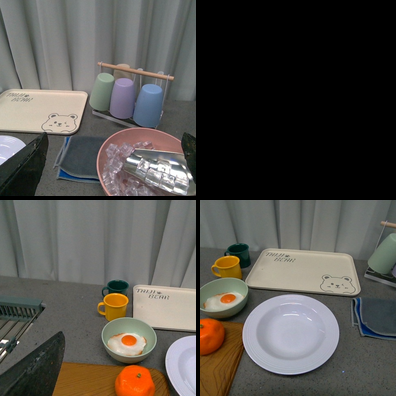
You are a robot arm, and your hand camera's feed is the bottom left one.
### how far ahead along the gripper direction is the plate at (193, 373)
193 millimeters

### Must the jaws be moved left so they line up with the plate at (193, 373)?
No

